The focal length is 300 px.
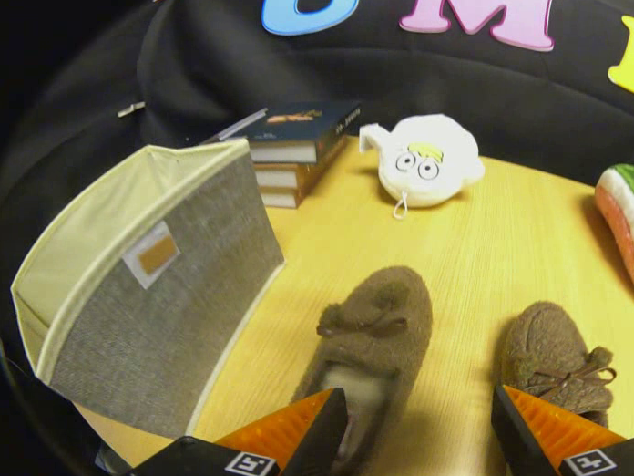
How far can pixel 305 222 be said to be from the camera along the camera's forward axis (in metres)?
0.442

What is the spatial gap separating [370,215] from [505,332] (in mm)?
261

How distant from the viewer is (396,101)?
2.185ft

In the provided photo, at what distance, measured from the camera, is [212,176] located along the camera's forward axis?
0.739ft

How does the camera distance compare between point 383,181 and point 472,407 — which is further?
point 383,181

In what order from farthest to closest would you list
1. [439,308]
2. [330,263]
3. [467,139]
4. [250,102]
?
[250,102] > [467,139] > [330,263] > [439,308]

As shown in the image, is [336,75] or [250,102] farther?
[250,102]

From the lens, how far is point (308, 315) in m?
0.309

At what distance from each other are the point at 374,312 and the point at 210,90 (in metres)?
0.957

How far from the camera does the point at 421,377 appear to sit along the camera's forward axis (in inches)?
8.85

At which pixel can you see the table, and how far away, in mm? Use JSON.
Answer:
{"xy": [489, 233], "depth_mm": 358}

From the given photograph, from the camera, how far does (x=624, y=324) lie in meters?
0.193

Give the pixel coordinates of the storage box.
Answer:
(145, 289)

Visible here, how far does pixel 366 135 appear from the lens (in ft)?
1.456

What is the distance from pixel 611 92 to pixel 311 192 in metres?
0.753

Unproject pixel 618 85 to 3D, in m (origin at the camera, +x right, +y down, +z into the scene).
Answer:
(0.634, -0.484, 0.341)

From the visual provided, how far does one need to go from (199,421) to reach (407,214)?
0.401m

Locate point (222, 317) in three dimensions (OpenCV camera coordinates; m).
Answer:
(-0.099, 0.084, 0.280)

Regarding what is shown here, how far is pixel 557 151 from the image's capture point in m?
0.552
